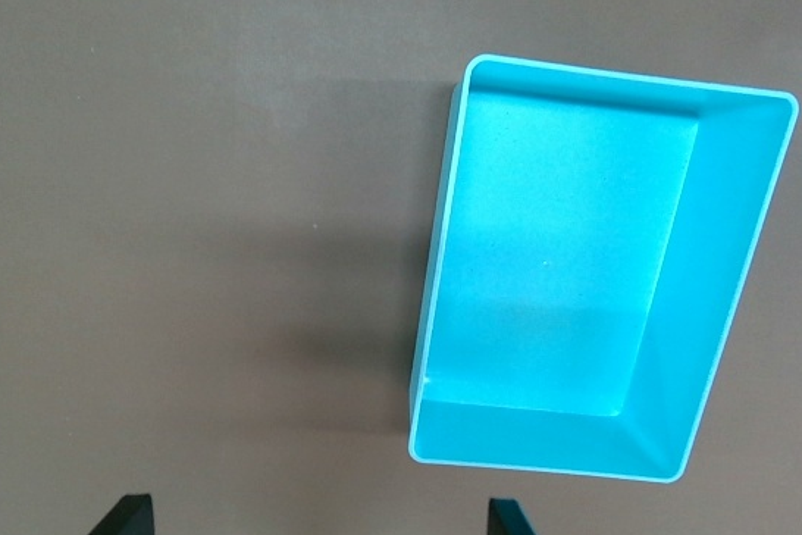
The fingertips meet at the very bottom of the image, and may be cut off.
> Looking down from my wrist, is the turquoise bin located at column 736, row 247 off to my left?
No.
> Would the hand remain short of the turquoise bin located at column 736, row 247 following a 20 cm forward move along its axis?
Yes.
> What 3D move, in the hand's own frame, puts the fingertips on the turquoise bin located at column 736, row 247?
30.2 cm right, 7.3 cm up, 28.0 cm forward.
